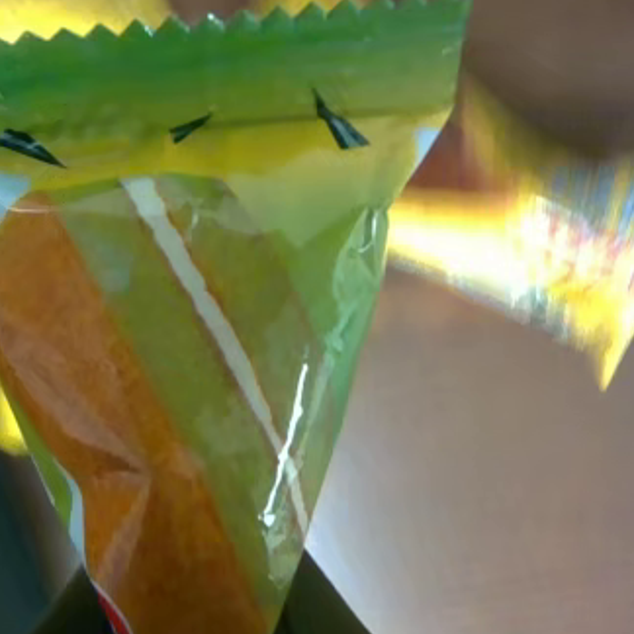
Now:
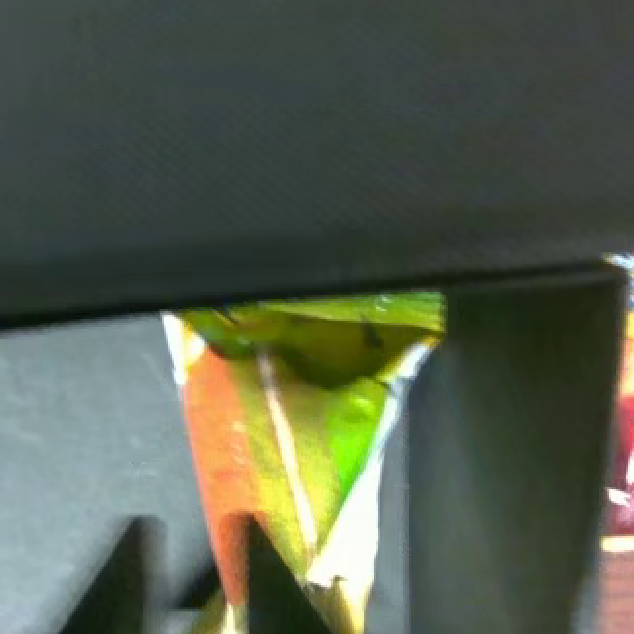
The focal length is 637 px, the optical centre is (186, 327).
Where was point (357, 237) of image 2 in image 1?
out of view
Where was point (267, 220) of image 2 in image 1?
out of view
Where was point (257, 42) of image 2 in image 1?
out of view
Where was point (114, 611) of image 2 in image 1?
on the gripper
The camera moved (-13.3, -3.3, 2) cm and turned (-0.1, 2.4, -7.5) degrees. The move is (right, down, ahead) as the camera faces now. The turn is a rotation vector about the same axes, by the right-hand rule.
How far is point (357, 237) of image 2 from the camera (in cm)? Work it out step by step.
Match in image 1: out of view, so can't triangulate
Depth by eye ≈ 6.1 cm
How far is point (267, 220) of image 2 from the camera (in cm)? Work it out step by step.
Match in image 1: out of view, so can't triangulate
Depth by eye ≈ 6.3 cm
